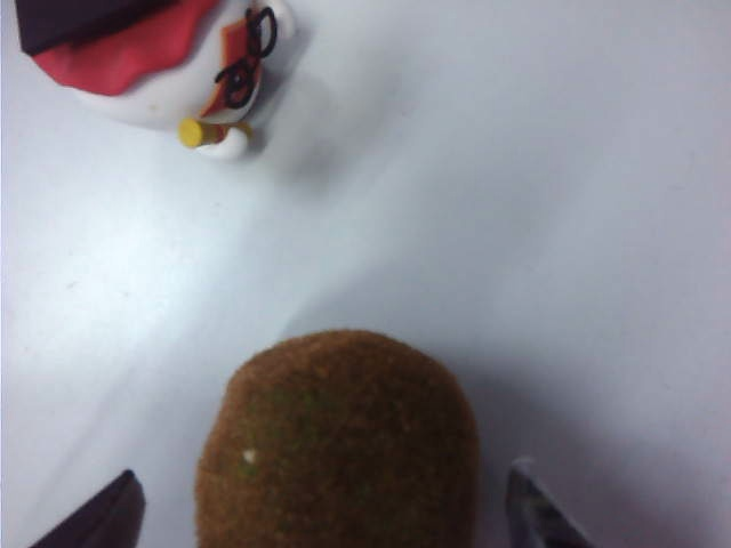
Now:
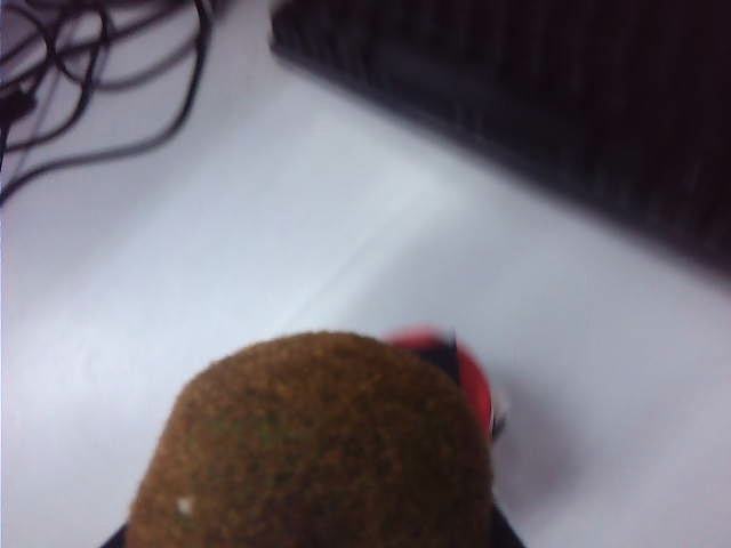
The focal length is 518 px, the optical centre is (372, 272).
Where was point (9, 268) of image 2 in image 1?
out of view
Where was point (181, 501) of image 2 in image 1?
on the gripper
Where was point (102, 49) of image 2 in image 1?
out of view
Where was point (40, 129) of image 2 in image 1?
out of view
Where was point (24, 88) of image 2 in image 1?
out of view
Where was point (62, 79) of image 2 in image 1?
out of view
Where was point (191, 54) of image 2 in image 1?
out of view
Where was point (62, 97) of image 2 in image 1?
out of view
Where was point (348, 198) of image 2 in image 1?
out of view
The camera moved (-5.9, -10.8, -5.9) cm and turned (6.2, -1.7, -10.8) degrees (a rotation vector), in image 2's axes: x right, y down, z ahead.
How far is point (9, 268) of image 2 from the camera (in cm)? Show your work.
Match in image 1: out of view, so can't triangulate
Estimated depth ≈ 30.9 cm
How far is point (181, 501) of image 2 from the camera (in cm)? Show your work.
Match in image 1: it moves with the camera, so can't triangulate
Estimated depth ≈ 6.4 cm
